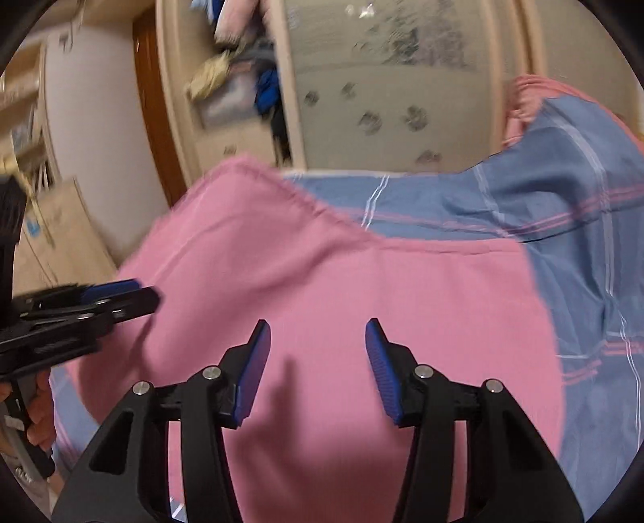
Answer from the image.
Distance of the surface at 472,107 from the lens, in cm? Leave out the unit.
61.0
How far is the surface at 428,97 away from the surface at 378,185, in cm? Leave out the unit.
41.2
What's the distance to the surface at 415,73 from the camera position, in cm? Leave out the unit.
60.2
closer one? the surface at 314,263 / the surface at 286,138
surface at 314,263
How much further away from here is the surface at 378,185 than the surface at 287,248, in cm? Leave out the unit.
42.4
